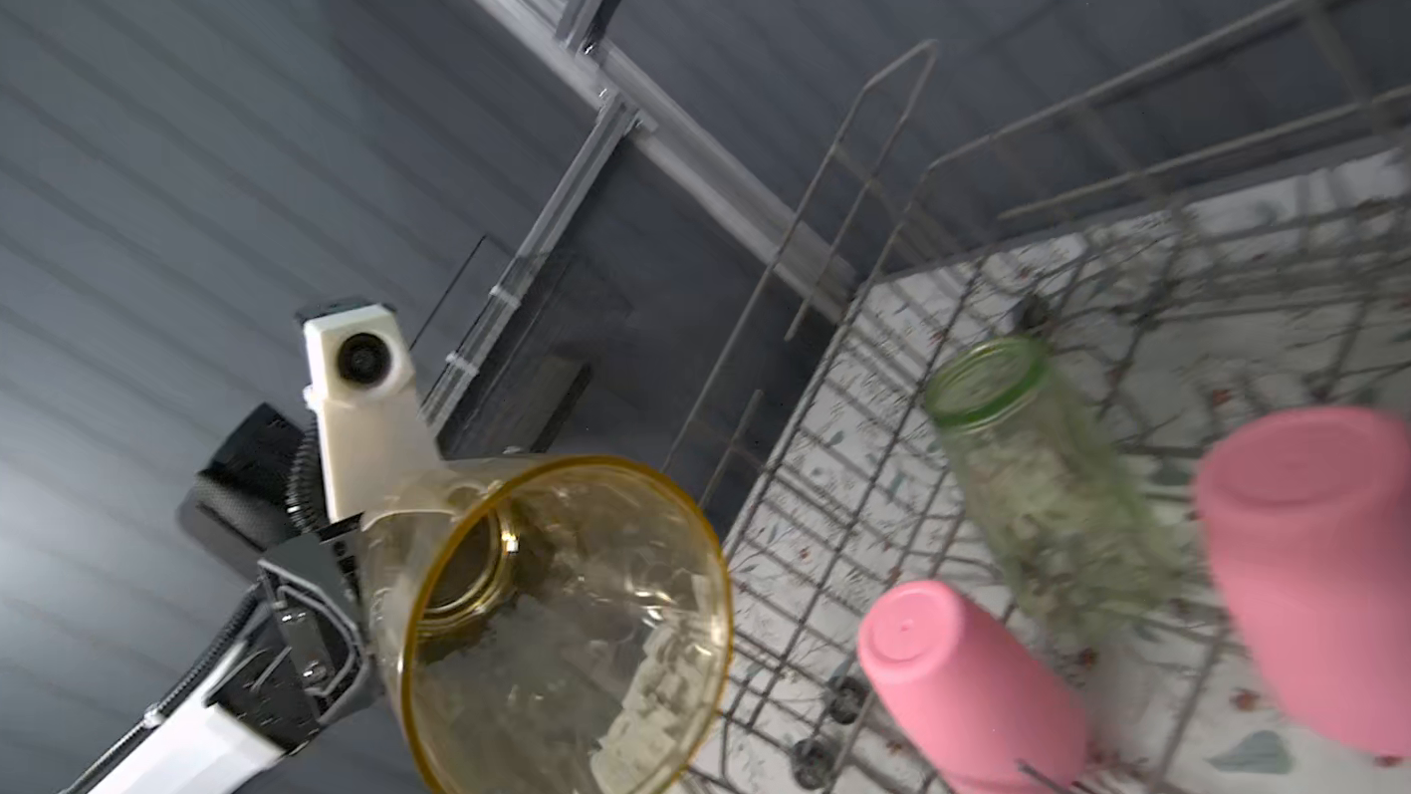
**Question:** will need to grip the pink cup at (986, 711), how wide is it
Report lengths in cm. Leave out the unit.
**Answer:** 6.9

